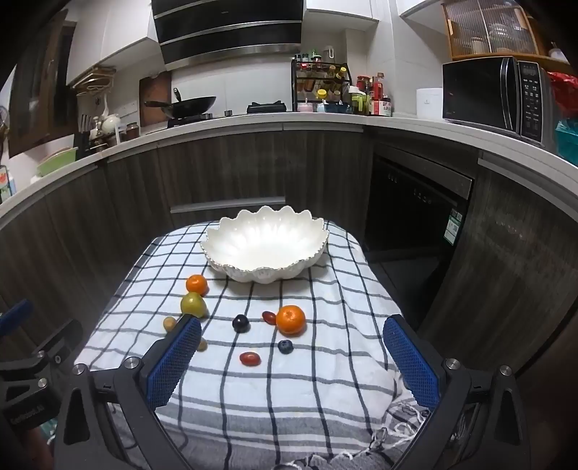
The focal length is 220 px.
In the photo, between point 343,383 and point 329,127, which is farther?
point 329,127

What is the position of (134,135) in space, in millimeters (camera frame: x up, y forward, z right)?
(791, 1106, -1096)

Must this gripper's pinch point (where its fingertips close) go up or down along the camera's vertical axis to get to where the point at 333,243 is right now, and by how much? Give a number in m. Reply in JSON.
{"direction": "up", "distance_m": 0.052}

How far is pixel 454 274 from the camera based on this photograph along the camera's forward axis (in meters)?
0.450

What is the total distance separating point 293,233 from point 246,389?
0.398 metres

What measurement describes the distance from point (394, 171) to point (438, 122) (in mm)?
328

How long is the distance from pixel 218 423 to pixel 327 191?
97.3cm

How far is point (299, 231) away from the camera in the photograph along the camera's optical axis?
564 millimetres

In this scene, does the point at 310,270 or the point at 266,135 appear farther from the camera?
the point at 266,135

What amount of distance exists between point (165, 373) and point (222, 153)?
0.963 m

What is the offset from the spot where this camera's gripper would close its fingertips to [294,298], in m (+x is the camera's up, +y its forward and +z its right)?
(-0.053, 0.275, 0.002)

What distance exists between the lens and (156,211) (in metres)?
0.976

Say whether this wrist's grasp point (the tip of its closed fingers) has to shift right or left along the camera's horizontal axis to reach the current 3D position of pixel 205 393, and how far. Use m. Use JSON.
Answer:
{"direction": "left", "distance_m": 0.120}

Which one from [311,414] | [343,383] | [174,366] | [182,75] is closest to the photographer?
[174,366]

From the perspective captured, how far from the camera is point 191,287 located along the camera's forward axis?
40.0 centimetres

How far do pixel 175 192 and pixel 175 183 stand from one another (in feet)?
0.137

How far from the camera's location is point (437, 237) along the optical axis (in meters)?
0.524

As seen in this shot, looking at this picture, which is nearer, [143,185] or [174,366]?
[174,366]

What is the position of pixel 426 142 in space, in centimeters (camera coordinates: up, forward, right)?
(30.6, 49.9, 38.2)

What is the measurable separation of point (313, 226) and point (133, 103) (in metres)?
1.622

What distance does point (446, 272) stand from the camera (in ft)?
1.609

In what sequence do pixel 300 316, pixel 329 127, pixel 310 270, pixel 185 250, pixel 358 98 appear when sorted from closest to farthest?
pixel 300 316
pixel 310 270
pixel 185 250
pixel 329 127
pixel 358 98

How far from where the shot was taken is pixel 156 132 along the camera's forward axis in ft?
2.463

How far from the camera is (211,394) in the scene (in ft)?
0.790

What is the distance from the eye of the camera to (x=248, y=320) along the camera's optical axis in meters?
0.362

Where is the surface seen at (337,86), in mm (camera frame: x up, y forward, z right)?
(956, 1032, 261)

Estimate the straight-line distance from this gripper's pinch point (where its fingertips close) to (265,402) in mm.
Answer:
194
